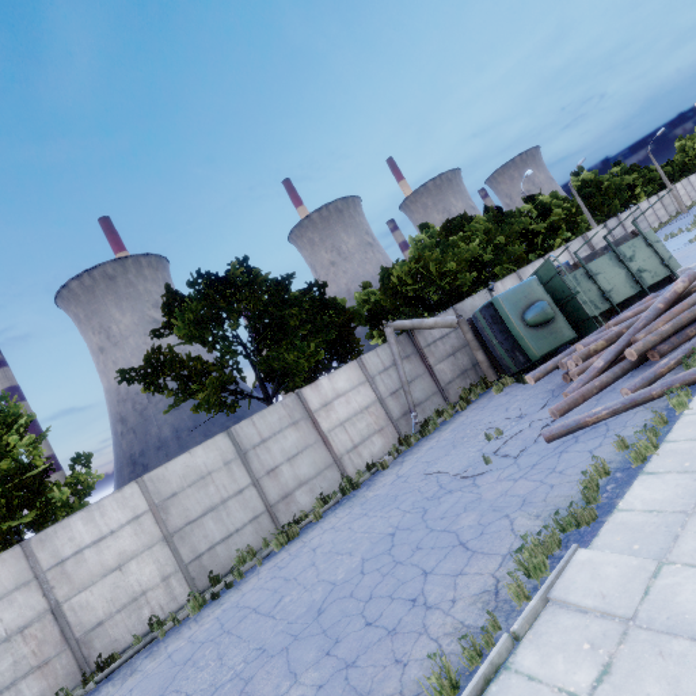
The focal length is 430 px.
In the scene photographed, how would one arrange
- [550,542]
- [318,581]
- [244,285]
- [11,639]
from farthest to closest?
[244,285], [11,639], [318,581], [550,542]

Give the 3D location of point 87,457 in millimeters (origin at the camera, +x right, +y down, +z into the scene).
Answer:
(-8853, 3723, 14486)

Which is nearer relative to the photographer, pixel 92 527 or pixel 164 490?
pixel 92 527

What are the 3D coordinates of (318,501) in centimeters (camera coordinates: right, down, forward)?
(-96, 483, 1378)

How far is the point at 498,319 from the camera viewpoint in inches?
691

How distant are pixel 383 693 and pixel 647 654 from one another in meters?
3.03

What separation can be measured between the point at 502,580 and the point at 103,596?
34.0 ft

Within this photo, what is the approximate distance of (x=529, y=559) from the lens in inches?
239

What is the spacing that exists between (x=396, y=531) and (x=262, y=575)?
4.08 meters

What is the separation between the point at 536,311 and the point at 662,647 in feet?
42.6

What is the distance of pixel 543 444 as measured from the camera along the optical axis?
1027 cm

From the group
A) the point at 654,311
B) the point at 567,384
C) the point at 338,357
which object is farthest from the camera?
the point at 338,357

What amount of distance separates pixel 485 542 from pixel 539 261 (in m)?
20.7

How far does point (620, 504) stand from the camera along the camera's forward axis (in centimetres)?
675

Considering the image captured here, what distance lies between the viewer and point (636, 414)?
9.31 m

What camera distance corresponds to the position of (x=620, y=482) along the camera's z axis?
7284mm

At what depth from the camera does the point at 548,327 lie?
1612 cm

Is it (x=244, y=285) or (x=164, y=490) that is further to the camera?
(x=244, y=285)

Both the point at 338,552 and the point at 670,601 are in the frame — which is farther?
the point at 338,552

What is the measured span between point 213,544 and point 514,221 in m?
28.1

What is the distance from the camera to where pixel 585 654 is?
467cm

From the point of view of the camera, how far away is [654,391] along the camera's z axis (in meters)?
9.37

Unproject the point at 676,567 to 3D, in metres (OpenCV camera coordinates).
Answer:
(3.73, 2.50, 5.14)
